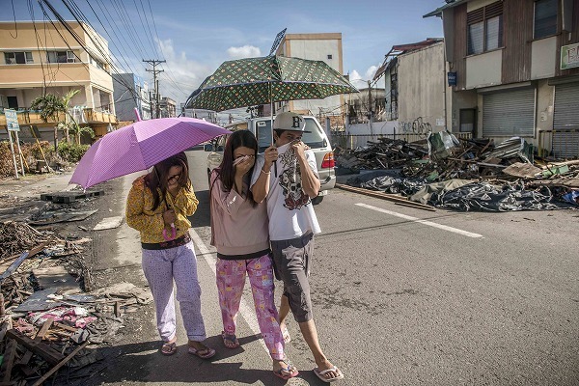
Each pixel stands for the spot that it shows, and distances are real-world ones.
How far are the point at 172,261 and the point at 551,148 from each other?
1417 centimetres

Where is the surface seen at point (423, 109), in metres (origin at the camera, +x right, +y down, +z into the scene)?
(6.85, -4.28, 19.61)

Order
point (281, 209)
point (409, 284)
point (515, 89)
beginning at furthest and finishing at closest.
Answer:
point (515, 89), point (409, 284), point (281, 209)

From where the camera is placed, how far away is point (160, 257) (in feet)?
9.71

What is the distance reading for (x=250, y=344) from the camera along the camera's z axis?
129 inches

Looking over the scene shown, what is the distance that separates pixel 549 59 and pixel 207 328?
47.8 feet

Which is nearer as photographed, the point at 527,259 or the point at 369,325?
the point at 369,325

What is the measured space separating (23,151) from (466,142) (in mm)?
21827

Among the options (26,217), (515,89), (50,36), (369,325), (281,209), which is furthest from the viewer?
(50,36)

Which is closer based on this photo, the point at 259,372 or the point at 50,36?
the point at 259,372

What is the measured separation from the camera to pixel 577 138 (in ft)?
39.1

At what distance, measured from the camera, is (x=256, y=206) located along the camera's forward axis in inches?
107

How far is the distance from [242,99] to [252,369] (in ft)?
9.85

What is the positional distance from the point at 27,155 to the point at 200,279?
20993 mm

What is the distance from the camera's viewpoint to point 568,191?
8.20 meters

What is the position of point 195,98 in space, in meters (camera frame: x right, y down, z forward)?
(-1.11, -1.11, 4.51)

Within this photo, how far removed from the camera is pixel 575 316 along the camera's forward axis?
3.44 m

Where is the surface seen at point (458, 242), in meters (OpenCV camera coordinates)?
(2.57, 0.75, 5.80)

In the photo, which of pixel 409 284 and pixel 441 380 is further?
pixel 409 284

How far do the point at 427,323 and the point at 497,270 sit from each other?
173 cm

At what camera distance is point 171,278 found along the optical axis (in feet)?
10.1

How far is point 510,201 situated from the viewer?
7.99 meters

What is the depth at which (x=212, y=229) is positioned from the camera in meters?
2.90
